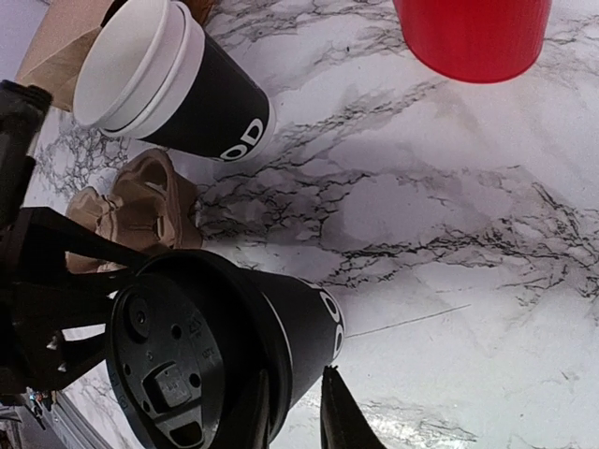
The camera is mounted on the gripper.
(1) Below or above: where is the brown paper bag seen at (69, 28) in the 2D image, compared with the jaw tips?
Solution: Above.
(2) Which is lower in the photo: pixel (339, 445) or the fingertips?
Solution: Pixel (339, 445).
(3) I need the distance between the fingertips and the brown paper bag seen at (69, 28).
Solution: 374 millimetres.
